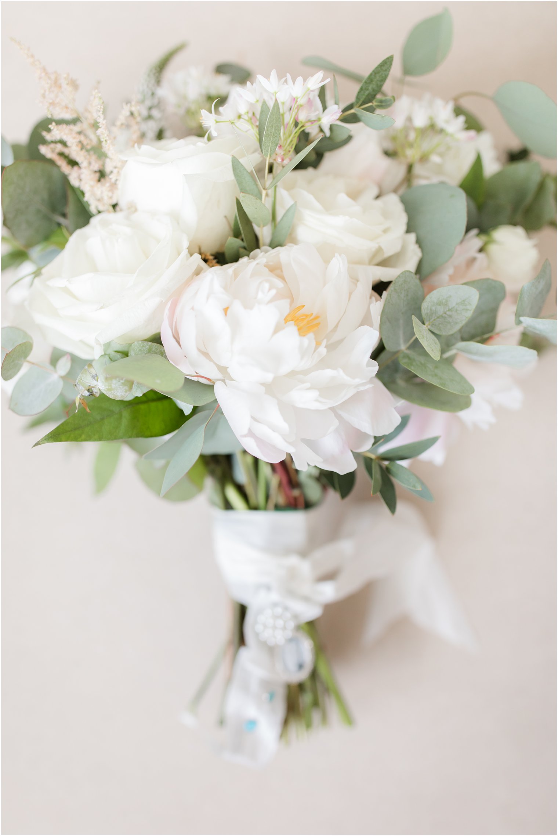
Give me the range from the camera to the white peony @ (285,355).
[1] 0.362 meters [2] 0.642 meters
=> 1
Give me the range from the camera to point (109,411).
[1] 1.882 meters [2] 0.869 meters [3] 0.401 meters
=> 3
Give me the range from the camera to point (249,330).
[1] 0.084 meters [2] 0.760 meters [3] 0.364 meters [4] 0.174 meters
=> 3
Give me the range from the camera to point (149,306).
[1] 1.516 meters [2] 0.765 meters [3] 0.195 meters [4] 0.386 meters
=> 4
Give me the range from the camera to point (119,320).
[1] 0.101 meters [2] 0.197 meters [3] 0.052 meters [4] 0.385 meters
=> 4
